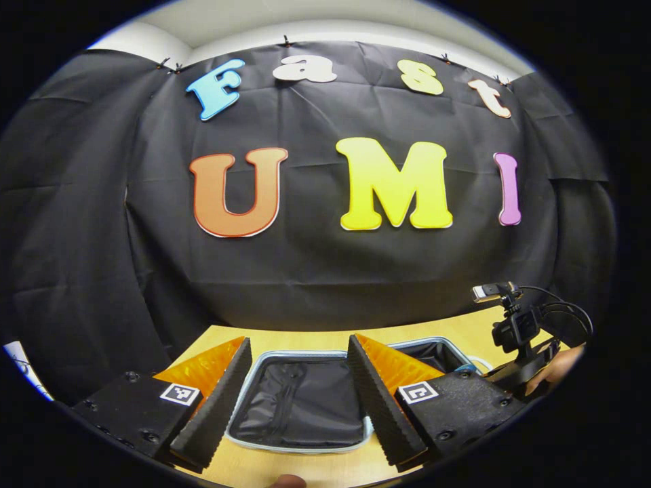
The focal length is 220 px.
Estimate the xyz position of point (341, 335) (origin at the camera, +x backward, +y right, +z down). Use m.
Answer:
(-0.559, 0.050, 0.295)

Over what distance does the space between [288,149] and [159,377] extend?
60.4cm

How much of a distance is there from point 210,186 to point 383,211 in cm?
49.0

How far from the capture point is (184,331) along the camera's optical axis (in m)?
0.568

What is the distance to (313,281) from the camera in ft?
1.857

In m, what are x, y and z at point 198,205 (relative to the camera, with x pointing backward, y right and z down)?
(-0.537, -0.366, -0.129)

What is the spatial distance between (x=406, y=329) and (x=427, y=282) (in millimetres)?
169

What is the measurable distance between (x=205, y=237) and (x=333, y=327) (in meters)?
0.481

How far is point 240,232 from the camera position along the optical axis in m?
0.546

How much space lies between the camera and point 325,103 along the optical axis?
519mm

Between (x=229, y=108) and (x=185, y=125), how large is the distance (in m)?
0.170

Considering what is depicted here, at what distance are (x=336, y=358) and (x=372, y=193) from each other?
1.498 ft

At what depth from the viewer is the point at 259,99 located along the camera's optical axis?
1.707 feet

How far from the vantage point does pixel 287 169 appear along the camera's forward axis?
0.539 m

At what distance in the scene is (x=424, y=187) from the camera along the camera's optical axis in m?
0.538

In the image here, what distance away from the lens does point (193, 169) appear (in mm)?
530

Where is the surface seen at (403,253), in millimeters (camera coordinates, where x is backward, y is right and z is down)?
(-558, 212, 28)

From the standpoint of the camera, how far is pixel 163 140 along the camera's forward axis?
0.488m
